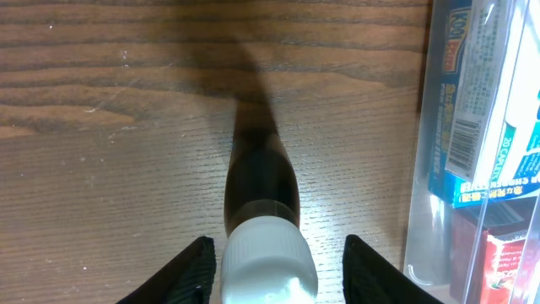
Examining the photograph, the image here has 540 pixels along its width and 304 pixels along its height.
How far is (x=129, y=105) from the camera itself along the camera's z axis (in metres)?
0.17

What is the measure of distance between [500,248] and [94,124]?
273 mm

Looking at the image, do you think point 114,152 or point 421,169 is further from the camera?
point 421,169

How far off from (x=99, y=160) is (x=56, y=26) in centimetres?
8.0

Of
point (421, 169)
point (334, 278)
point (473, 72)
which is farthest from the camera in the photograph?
point (334, 278)

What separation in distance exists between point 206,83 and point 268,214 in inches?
4.06

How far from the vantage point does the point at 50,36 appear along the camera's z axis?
0.497 ft

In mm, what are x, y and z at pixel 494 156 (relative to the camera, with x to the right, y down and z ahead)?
(109, 2, 132)

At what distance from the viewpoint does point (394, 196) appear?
0.20 m

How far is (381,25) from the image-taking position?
0.17 m

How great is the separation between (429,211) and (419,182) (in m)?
0.03

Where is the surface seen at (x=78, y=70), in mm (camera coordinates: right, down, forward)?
(-113, -48, 158)

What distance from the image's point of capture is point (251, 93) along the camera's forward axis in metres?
0.17

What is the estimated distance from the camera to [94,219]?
188 millimetres

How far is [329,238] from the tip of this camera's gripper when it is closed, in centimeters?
12.8

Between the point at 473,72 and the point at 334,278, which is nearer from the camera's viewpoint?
the point at 473,72

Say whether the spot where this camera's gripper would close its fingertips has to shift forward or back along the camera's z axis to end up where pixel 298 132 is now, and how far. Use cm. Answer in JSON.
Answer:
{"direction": "forward", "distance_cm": 8.7}

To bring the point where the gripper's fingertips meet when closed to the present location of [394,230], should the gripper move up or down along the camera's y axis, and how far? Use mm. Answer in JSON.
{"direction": "down", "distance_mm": 28}

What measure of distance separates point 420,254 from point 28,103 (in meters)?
0.30

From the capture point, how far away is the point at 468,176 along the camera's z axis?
141 millimetres

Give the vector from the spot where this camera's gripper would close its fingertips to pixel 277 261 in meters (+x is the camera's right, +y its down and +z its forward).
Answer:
(0.002, -0.003, -0.017)

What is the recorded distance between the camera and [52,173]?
17.6 centimetres

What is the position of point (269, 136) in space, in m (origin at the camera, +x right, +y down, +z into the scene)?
(-0.002, -0.011, 0.177)

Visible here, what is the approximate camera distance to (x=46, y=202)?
18.1cm

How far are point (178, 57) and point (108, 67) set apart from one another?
0.04 m

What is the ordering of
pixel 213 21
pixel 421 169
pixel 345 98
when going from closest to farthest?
pixel 213 21, pixel 345 98, pixel 421 169

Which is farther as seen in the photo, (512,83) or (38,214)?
(38,214)
